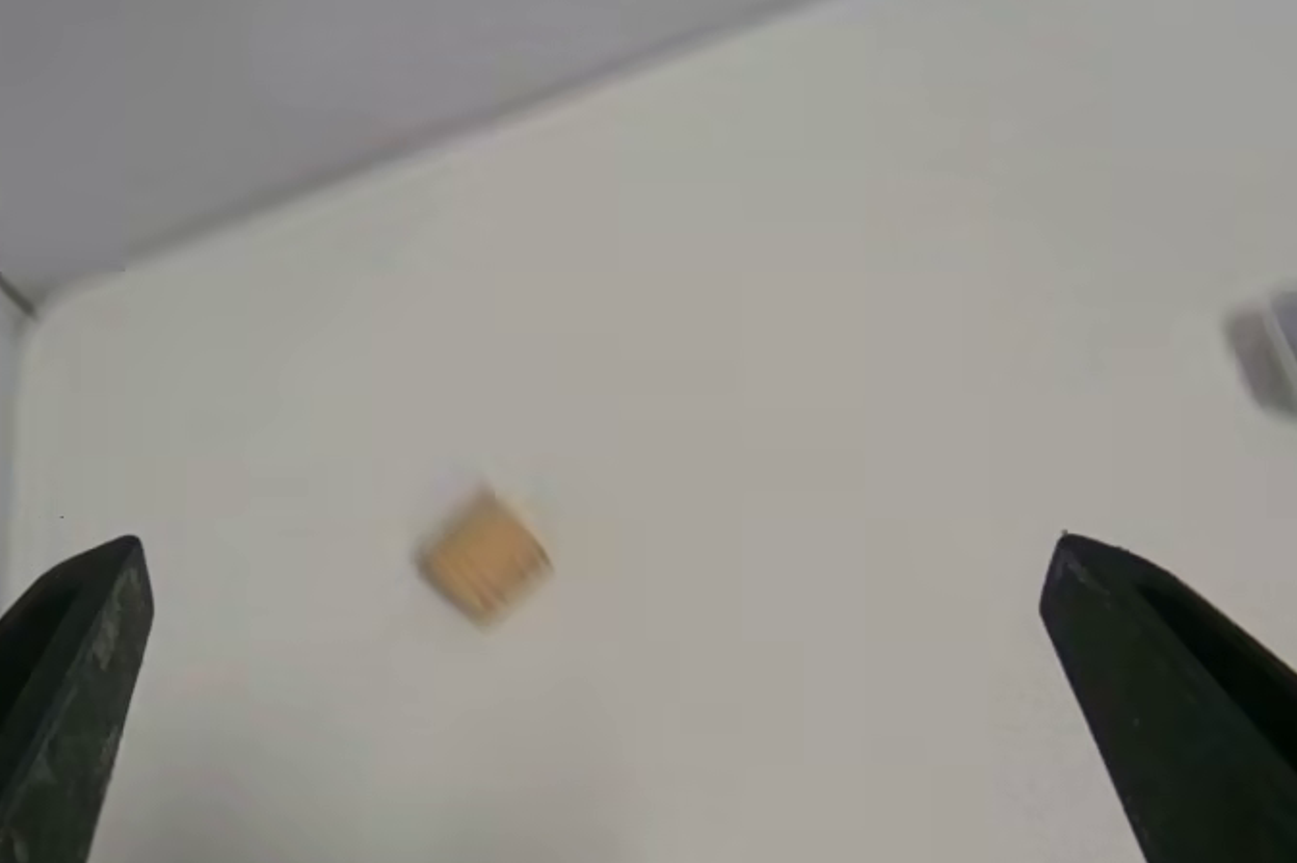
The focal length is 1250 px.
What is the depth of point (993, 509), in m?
0.357
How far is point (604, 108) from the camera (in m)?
0.477
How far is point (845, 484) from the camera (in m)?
0.376
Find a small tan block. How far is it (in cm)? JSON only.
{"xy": [486, 559], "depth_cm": 39.2}
